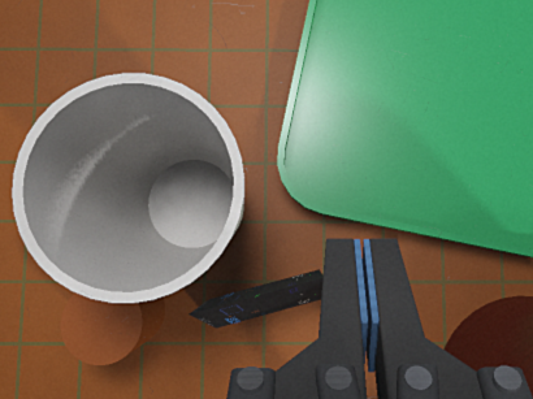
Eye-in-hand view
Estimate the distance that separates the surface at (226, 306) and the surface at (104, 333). Approx. 2.0 inches.
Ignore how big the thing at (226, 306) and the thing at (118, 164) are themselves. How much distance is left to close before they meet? Approx. 0.6 inches.
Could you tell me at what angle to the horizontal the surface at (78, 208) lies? Approx. 84 degrees.
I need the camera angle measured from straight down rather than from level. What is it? Approx. 5 degrees.
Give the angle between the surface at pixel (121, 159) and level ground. Approx. 84 degrees.
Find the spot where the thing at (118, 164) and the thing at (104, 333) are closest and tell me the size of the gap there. Approx. 0.5 inches.
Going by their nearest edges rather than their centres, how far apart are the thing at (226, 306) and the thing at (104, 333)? Approx. 0.8 inches.
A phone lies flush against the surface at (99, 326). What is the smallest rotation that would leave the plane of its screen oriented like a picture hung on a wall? Approx. 90 degrees.
